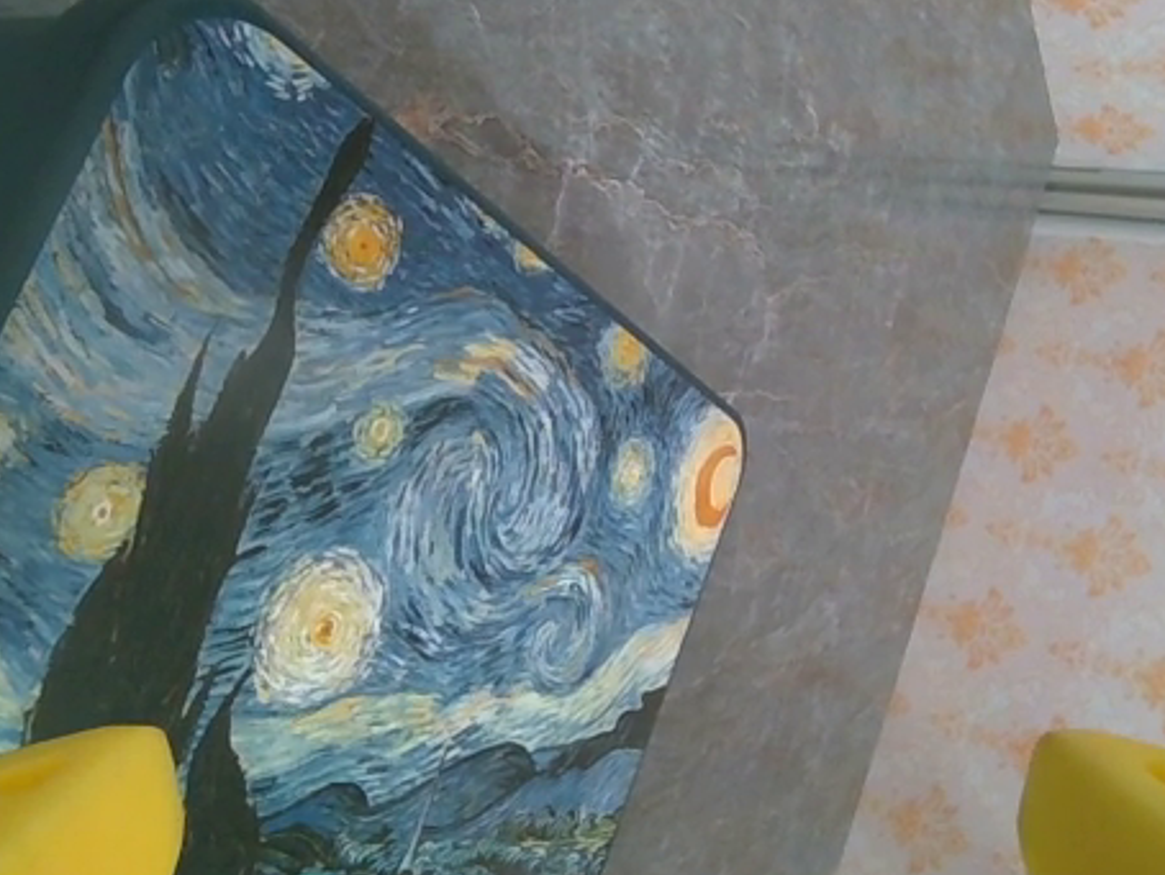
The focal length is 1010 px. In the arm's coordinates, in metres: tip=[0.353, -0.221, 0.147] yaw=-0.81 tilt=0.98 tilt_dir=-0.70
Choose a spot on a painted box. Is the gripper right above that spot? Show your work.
Painted box: pixel (340, 478)
Going straight down, the gripper lands at: (205, 592)
Gap right in the image ≈ 0.023 m
Gap up in the image ≈ 0.007 m
Image right, in the arm's axes = (cos(yaw), sin(yaw)) = (cos(-0.81), sin(-0.81)) = (0.689, -0.724)
Image up, in the arm's axes = (-sin(yaw), cos(yaw)) = (0.724, 0.689)
Move = gap right × image right + gap up × image up = 0.023 × (0.689, -0.724) + 0.007 × (0.724, 0.689) = (0.021, -0.012) m
New position = tip + move = (0.353, -0.221) + (0.021, -0.012) = (0.374, -0.233) m
Length of the move = √(0.021² + (-0.012)²) = 0.024 m
Lined up (within 0.02 m)? 0.024 ≥ 0.02, so no
